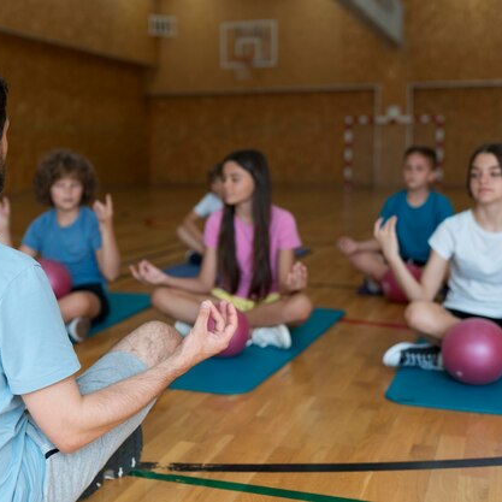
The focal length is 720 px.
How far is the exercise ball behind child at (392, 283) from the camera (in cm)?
407.8
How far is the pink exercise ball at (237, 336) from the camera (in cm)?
294.3
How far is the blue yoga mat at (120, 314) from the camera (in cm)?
391.4
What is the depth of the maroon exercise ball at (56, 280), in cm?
337.5
